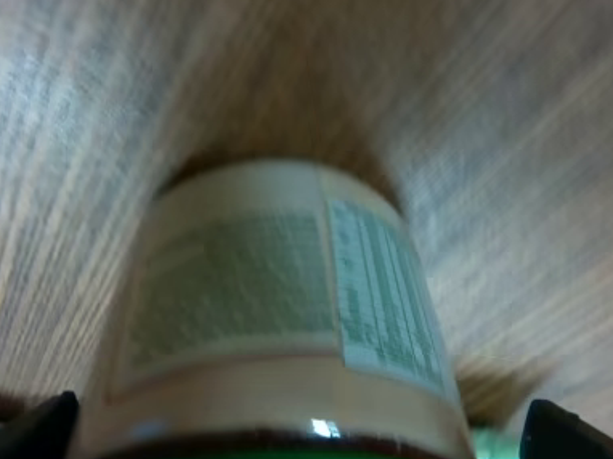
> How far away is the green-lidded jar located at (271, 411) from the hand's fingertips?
3.5 centimeters.
